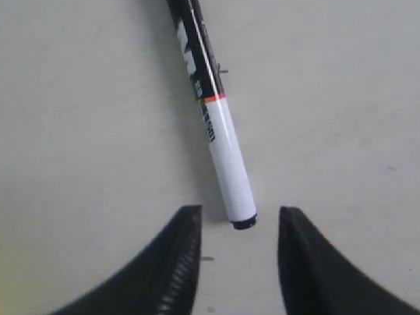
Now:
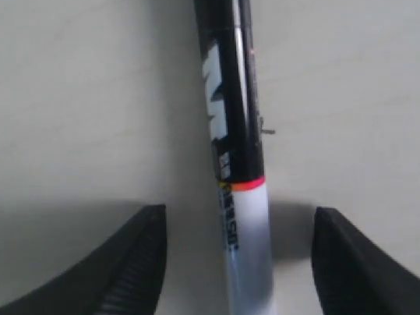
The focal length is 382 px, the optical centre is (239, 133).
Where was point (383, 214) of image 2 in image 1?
[305, 111]
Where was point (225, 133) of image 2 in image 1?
[195, 70]
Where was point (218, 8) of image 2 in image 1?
[178, 0]
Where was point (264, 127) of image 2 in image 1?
[221, 69]
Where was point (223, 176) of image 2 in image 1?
[199, 95]
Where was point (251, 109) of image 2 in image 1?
[207, 53]
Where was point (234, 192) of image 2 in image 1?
[206, 104]
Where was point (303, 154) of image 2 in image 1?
[248, 82]
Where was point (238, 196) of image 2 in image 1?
[209, 105]
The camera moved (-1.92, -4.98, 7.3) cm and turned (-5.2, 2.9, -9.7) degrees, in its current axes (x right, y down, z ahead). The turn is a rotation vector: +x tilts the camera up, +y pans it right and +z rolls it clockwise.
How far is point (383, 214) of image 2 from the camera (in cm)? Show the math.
In image 1: (305, 111)
Lens distortion: small
With the camera's turn undone = (305, 111) rotated by (5.2, -2.9, 9.7) degrees = (291, 86)
Shift in y = 86 - 214 = -128 px
Pixels from centre = 86 - 133 = -47 px
Depth = (focal length · move down - pixels from centre · move ahead) / shift = (382 · (-4.98) - (-47) · 7.3) / (-128) = (-1902.36 - (-343.1)) / (-128) = -1559.26 / (-128) = 12.2 cm
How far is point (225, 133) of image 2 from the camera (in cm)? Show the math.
In image 1: (195, 70)
Lens distortion: small
With the camera's turn undone = (195, 70) rotated by (5.2, -2.9, 9.7) degrees = (189, 25)
Shift in y = 25 - 133 = -108 px
Pixels from centre = 25 - 133 = -108 px
Depth = (focal length · move down - pixels from centre · move ahead) / shift = (382 · (-4.98) - (-108) · 7.3) / (-108) = (-1902.36 - (-788.4)) / (-108) = -1113.96 / (-108) = 10.3 cm
